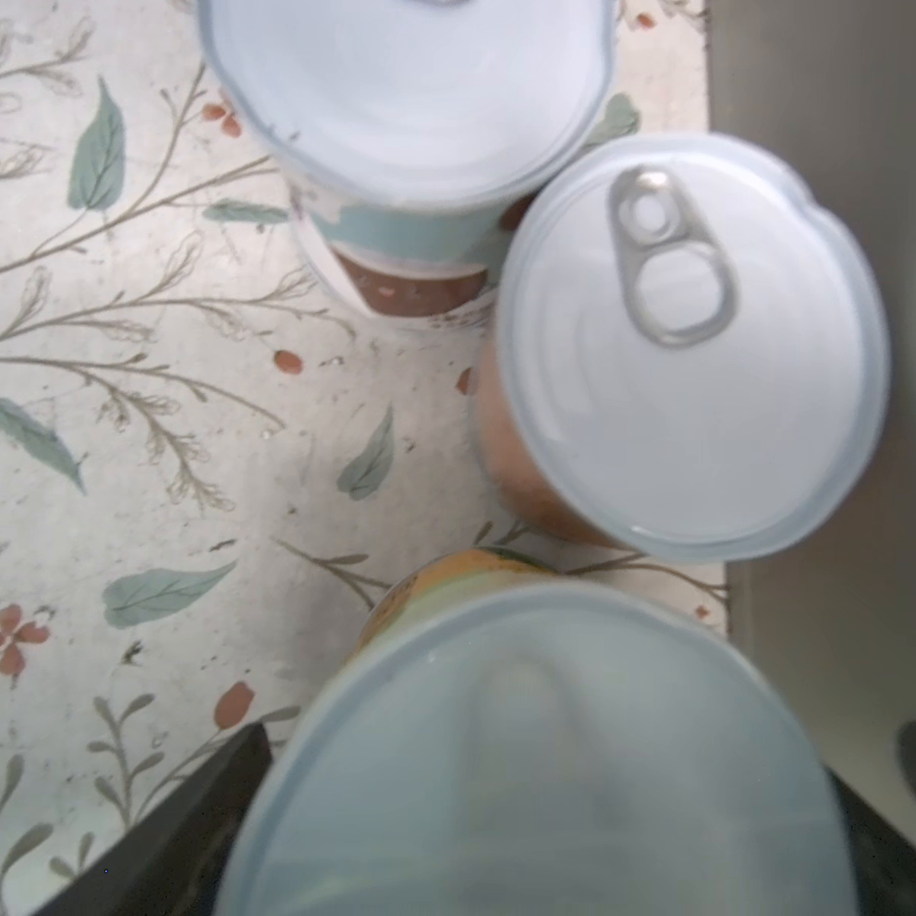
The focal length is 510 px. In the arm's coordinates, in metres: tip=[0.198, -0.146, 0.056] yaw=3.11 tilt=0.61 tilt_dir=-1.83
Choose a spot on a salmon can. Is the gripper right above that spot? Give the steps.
Salmon can: at (422, 109)
Spot straight below the gripper: (473, 680)
Gap right in the image ≈ -0.016 m
Gap up in the image ≈ 0.107 m
Image right, in the arm's axes = (cos(yaw), sin(yaw)) = (cos(3.11), sin(3.11)) = (-1.000, 0.032)
Image up, in the arm's axes = (-sin(yaw), cos(yaw)) = (-0.032, -1.000)
Move = gap right × image right + gap up × image up = -0.016 × (-1.000, 0.032) + 0.107 × (-0.032, -1.000) = (0.013, -0.108) m
New position = tip + move = (0.198, -0.146) + (0.013, -0.108) = (0.211, -0.254) m
Length of the move = √(0.013² + (-0.108)²) = 0.109 m
Lined up (within 0.02 m)? 0.109 ≥ 0.02, so no
